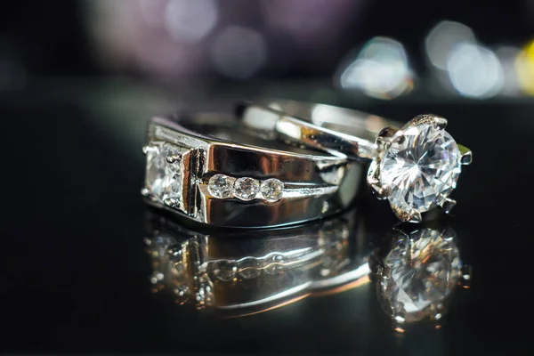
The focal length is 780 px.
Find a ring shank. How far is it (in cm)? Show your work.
Location: (253, 162)
Opposite edges: (148, 144), (352, 198)
Size in the image = sqrt((352 - 148)^2 + (198 - 144)^2) = 211 px
Real size ≈ 1.9 cm
Depth = focal length * real size / size in the image = 780 * 1.9 / 211 = 7.0 cm
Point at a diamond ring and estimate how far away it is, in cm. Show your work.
Location: (376, 141)
Opposite edges: (239, 104), (457, 179)
Size in the image = sqrt((457 - 239)^2 + (179 - 104)^2) = 231 px
Real size ≈ 2.1 cm
Depth = focal length * real size / size in the image = 780 * 2.1 / 231 = 7.1 cm
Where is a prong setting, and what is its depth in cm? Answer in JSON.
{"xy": [414, 166], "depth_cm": 7.0}
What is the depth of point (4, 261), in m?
0.07
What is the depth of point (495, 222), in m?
0.07
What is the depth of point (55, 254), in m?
0.07
